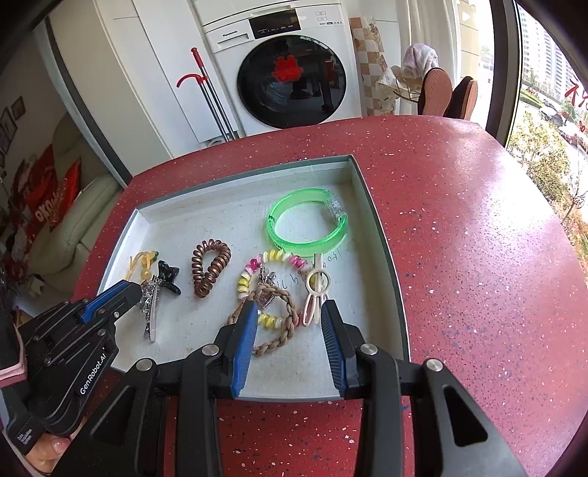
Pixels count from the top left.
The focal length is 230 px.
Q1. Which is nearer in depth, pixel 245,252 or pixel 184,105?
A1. Pixel 245,252.

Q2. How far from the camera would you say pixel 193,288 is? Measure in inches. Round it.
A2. About 8 inches.

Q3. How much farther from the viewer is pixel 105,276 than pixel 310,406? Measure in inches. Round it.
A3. About 3 inches.

